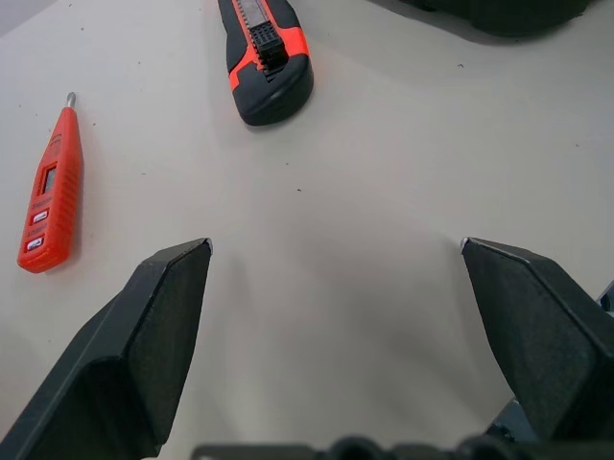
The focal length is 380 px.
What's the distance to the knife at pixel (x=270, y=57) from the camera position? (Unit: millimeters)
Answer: The depth is 158 millimeters.
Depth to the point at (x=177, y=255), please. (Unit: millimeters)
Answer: Roughly 82 millimeters.
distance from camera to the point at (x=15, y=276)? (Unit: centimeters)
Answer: The camera is 15.3 centimeters from the point at (x=15, y=276).
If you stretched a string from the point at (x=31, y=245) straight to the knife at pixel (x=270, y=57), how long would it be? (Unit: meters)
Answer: They're about 0.122 meters apart.
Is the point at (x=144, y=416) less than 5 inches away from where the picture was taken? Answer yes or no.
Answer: Yes
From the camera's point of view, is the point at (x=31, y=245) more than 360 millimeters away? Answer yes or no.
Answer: No
